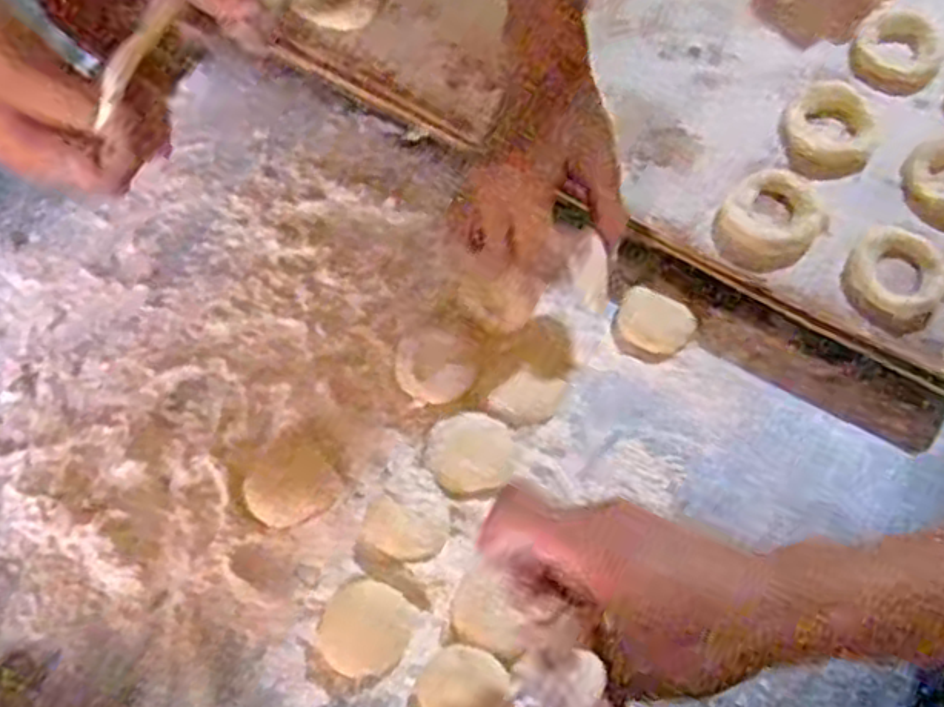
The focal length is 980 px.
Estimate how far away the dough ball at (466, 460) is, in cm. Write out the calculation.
Endpoints: (424, 455), (520, 455)
Real size: about 5.3 cm
Apparent size = 520 - 424 = 96 px
Depth = focal length * real size / apparent size = 980 * 5.3 / 96 = 54.1 cm
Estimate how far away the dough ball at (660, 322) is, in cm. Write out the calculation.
Endpoints: (617, 305), (692, 339)
Real size: about 5.0 cm
Apparent size = sqrt((692 - 617)^2 + (339 - 305)^2) = 82 px
Depth = focal length * real size / apparent size = 980 * 5.0 / 82 = 59.8 cm
